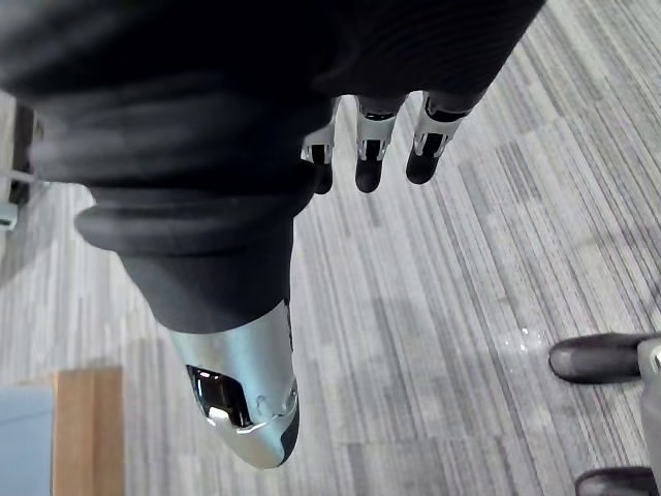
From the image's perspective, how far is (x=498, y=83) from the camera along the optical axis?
2.043ft

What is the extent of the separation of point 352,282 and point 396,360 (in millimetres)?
184

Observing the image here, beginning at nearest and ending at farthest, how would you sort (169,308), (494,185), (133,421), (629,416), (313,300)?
(169,308), (629,416), (494,185), (313,300), (133,421)

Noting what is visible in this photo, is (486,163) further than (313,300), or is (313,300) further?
(313,300)

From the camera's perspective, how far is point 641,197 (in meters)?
0.49

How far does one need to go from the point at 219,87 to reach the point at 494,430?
0.66 metres

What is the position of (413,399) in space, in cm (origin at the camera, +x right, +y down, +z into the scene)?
(17.4, 26.6, 59.9)

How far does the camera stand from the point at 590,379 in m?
0.46

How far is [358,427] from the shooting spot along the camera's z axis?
0.65 meters

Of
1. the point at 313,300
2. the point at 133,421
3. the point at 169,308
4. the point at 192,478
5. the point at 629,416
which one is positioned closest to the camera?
the point at 169,308

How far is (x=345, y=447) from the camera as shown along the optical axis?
0.66 meters

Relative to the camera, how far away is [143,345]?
1.14m

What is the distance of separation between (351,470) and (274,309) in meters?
0.72

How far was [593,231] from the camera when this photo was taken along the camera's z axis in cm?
51.1

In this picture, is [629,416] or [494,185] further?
[494,185]

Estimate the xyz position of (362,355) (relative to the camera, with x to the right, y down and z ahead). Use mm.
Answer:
(84, 204, 665)

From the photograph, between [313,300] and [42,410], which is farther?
[42,410]

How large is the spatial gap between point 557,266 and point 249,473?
819 mm

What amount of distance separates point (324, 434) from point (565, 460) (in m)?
0.43

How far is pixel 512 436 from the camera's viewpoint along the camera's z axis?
0.52 metres

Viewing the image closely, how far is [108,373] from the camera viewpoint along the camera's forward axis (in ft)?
3.60

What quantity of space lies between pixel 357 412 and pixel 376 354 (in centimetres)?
12.7

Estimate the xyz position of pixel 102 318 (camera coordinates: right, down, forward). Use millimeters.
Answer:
(-922, 249, 1326)
